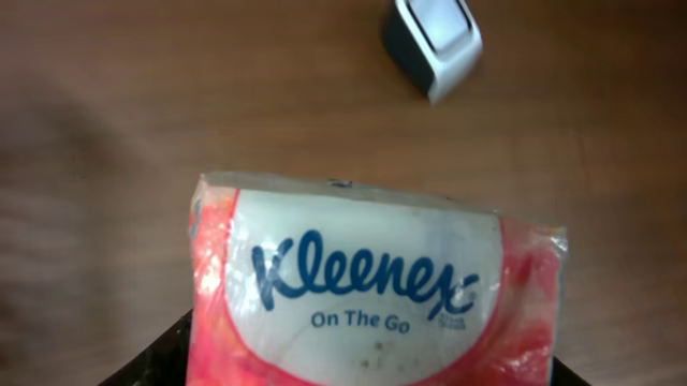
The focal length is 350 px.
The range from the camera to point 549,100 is 19.7 in.
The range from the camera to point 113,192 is 14.6 in.
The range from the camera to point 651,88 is 21.3 in.
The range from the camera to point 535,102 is 19.5 in.
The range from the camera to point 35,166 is 14.4 in.
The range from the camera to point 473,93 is 18.9 in.
